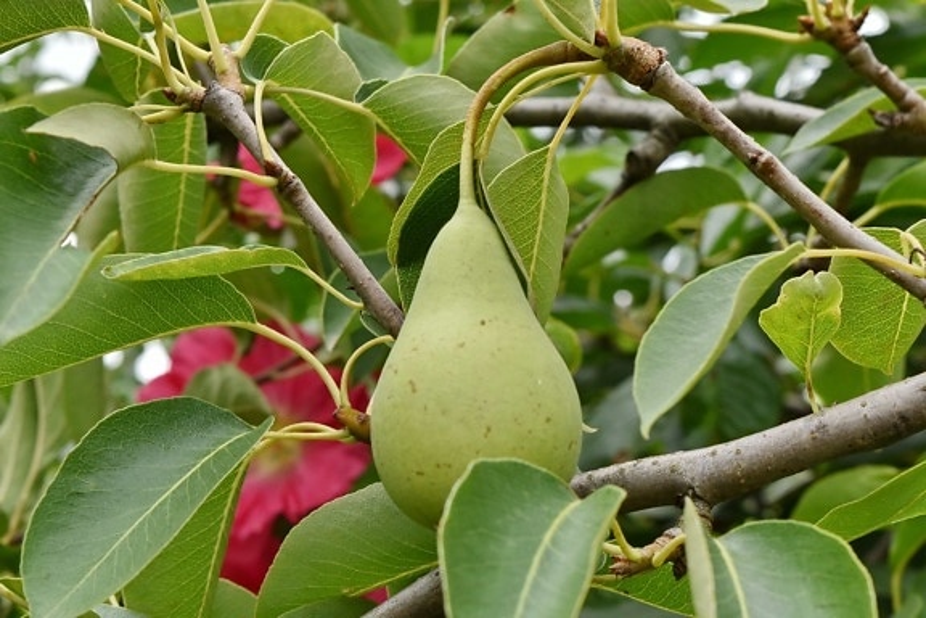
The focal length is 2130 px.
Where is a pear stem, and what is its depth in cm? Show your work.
Position in the image: (489, 92)
Edges: (460, 203), (560, 41)
Apparent span = sqrt((560 - 460)^2 + (203 - 41)^2) = 190 px
True span: about 5.6 cm
Distance = focal length * true span / apparent span = 2130 * 5.6 / 190 = 62.8 cm
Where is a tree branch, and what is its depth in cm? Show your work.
Position in the image: (303, 205)
Edges: (209, 86), (399, 327)
Apparent span = sqrt((399 - 209)^2 + (327 - 86)^2) = 307 px
True span: about 9.7 cm
Distance = focal length * true span / apparent span = 2130 * 9.7 / 307 = 67.3 cm
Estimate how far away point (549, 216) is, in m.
0.686
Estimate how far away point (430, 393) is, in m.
0.561
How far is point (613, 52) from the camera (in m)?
0.635
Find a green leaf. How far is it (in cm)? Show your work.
Position in the image: (201, 263)
Edges: (103, 271), (298, 255)
Apparent span = sqrt((298 - 103)^2 + (271 - 255)^2) = 196 px
True span: about 5.6 cm
Distance = focal length * true span / apparent span = 2130 * 5.6 / 196 = 60.9 cm
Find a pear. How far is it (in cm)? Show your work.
Position in the image: (470, 374)
Edges: (431, 525), (486, 216)
Apparent span = sqrt((486 - 431)^2 + (525 - 216)^2) = 314 px
True span: about 8.3 cm
Distance = focal length * true span / apparent span = 2130 * 8.3 / 314 = 56.3 cm
